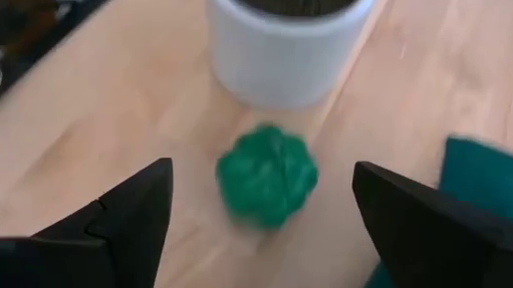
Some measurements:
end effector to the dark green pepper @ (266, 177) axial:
2.9 centimeters
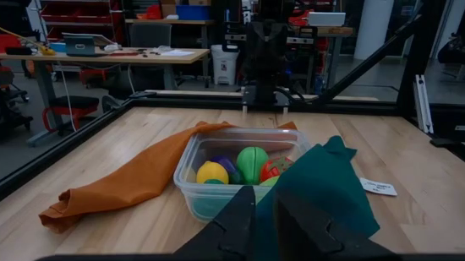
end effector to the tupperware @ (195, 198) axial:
17.2 centimeters
